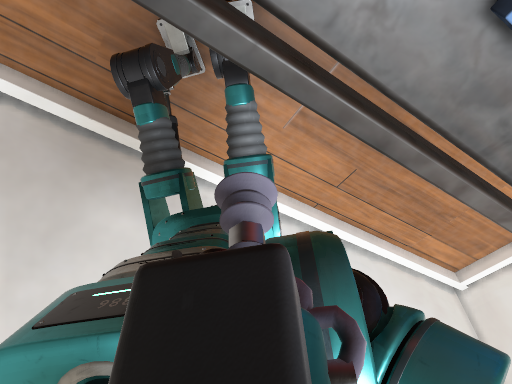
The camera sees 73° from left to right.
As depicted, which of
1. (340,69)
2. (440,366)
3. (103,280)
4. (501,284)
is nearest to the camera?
(440,366)

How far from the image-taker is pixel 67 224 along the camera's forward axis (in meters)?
1.007

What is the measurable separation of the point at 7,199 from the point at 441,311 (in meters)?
2.111

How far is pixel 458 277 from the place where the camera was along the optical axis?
2.133 metres

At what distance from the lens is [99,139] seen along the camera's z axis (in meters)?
1.288

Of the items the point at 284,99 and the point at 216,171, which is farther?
the point at 216,171

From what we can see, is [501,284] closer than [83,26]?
No

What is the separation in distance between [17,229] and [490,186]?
106.7 centimetres

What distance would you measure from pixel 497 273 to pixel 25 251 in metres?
2.360

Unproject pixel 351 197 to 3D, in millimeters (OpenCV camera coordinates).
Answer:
(460, 26, 1649)

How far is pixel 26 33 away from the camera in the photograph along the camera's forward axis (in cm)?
107.0

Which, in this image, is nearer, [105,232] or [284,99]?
[105,232]

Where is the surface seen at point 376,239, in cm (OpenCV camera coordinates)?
(65.0, 25.6, 184.8)

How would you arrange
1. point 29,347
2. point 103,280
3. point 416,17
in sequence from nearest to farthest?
1. point 29,347
2. point 416,17
3. point 103,280

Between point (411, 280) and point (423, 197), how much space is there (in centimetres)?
57.5

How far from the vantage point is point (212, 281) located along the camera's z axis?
0.206ft

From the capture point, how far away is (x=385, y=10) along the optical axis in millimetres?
326

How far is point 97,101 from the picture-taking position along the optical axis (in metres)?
1.242

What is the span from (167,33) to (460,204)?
1.557 meters

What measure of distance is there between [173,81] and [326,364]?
802mm

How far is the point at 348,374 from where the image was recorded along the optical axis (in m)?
0.081

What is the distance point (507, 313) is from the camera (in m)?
1.919

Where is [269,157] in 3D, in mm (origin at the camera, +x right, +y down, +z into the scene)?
(28, -70, 699)
